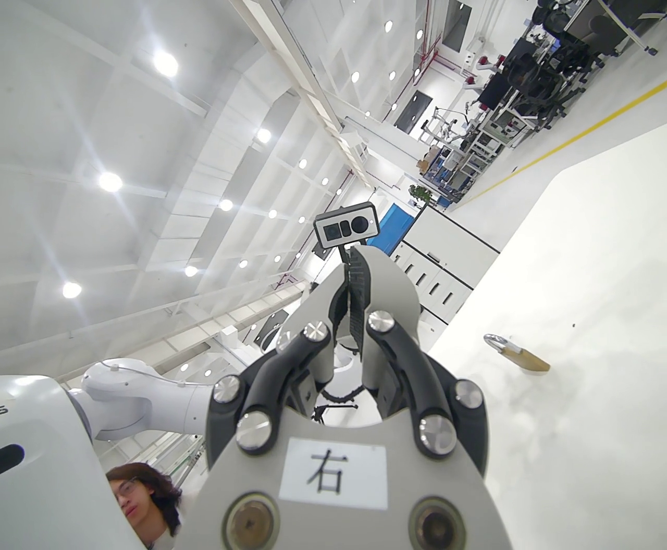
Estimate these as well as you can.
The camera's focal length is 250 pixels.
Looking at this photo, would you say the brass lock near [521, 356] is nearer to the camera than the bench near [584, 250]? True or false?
true
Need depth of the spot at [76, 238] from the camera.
2.55 m
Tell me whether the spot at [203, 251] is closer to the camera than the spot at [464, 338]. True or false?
false
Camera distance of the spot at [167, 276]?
3.98 m
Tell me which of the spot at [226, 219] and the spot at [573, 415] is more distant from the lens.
the spot at [226, 219]
